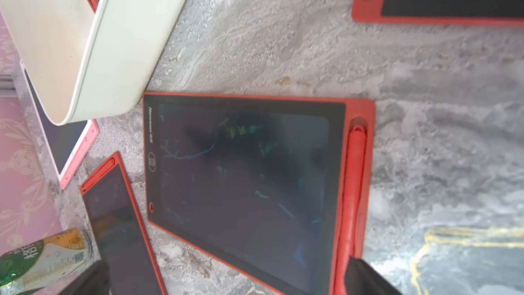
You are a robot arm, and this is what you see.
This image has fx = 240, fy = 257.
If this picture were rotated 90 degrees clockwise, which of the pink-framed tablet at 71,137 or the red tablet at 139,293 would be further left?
the red tablet

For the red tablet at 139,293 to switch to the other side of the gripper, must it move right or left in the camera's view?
right

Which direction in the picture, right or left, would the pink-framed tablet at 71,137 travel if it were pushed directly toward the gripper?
right

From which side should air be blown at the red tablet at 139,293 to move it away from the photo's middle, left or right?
right

